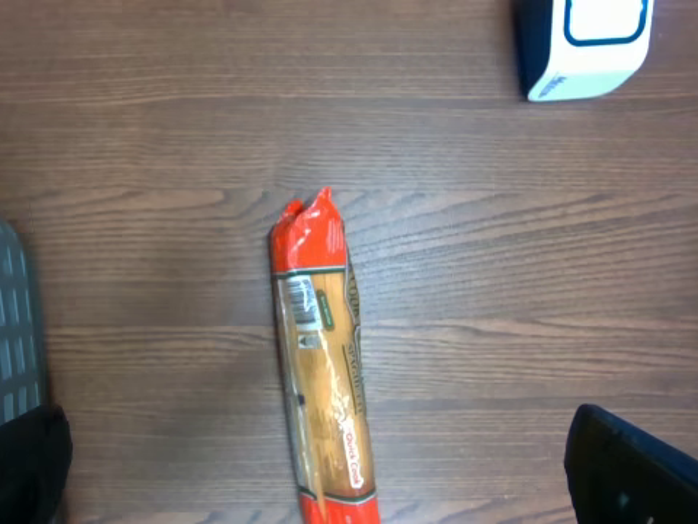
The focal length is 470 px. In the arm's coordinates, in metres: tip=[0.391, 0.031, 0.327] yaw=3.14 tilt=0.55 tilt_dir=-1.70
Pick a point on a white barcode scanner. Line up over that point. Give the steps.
White barcode scanner: pixel (585, 37)
Where the gripper would land: (281, 336)
Error right in the image ≈ 0.251 m
Error up in the image ≈ 0.254 m
Image right, in the arm's axes = (cos(yaw), sin(yaw)) = (cos(3.14), sin(3.14)) = (-1.000, 0.002)
Image up, in the arm's axes = (-sin(yaw), cos(yaw)) = (-0.002, -1.000)
Move = error right · image right + error up · image up = 0.251 · (-1.000, 0.002) + 0.254 · (-0.002, -1.000) = (-0.252, -0.253) m
Target = tip + move = (0.391, 0.031) + (-0.252, -0.253) = (0.139, -0.222) m
Length of the move = √((-0.252)² + (-0.253)²) = 0.357 m
Lined up before the move (within 0.02 m)? 0.357 ≥ 0.02, so no
